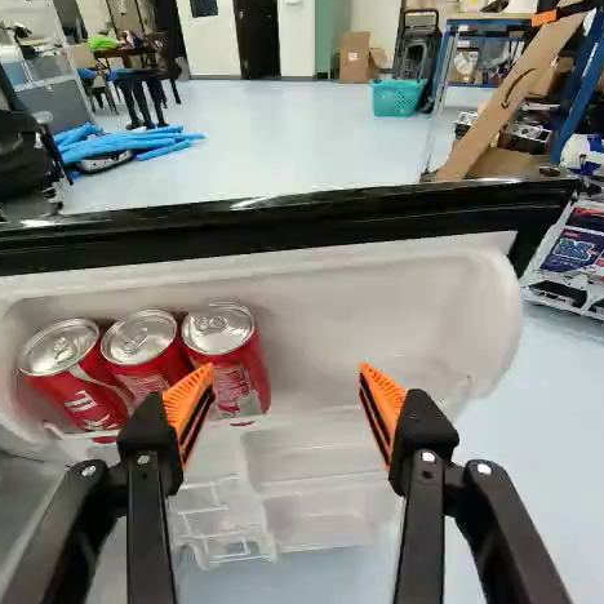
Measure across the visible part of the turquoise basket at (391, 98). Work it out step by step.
Physical size ~ 54.3 cm
Opposite edges: (371, 98), (422, 98)
Size in the image = 422 - 371 = 51 px
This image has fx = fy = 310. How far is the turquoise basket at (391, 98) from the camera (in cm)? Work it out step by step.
Distance = focal length * physical size / size in the image = 310 * 54.3 / 51 = 330.1 cm
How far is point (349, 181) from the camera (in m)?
2.256
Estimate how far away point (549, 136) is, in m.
1.584
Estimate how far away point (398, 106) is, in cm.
338.7
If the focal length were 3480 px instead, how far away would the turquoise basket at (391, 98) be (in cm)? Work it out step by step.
Distance = focal length * physical size / size in the image = 3480 * 54.3 / 51 = 3705.2 cm
